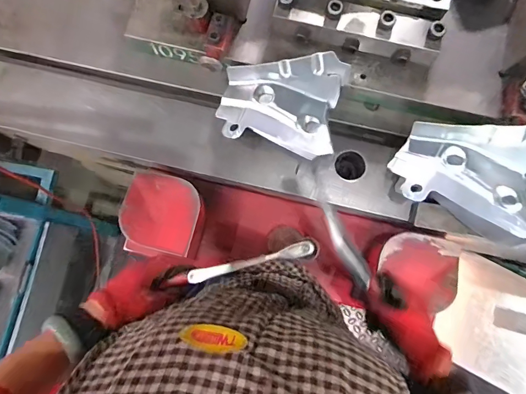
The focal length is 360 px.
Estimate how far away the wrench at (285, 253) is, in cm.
46.5
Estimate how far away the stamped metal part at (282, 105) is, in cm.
57.4
